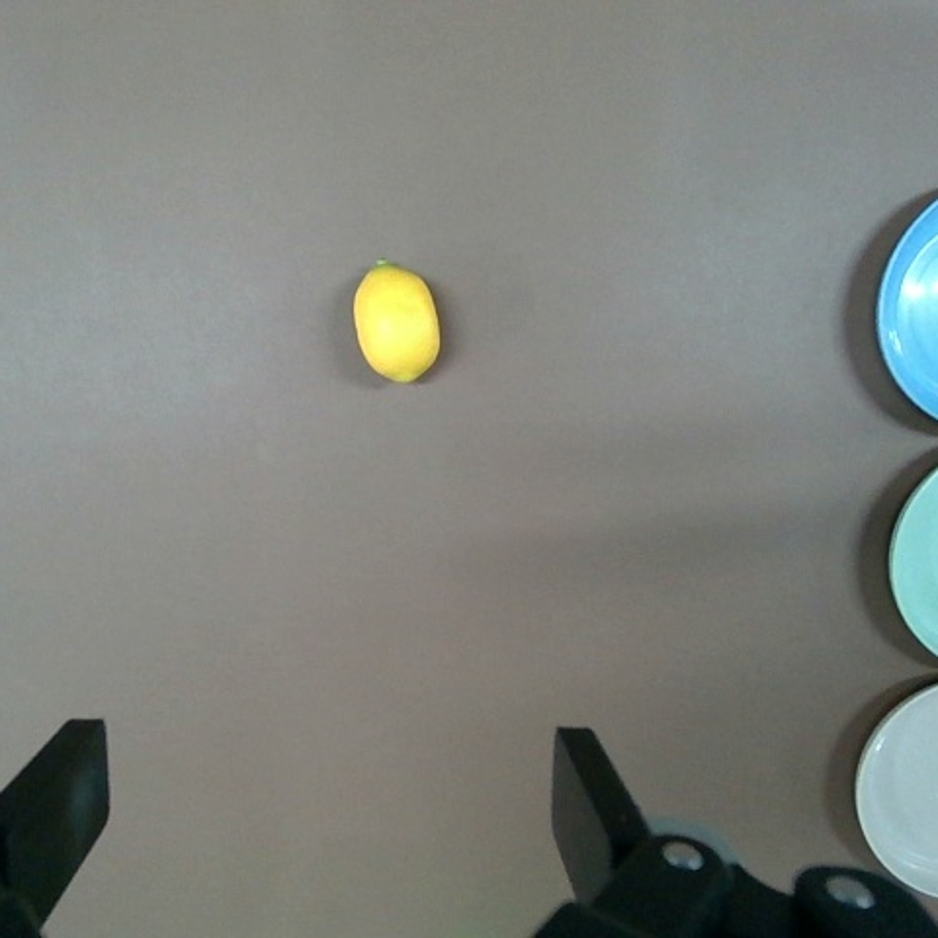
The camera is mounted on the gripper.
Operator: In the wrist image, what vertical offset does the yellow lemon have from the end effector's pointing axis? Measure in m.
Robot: 0.138 meters up
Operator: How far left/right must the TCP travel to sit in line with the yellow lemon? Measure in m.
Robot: 0.023 meters to the right
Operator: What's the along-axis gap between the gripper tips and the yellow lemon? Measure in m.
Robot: 0.403 meters
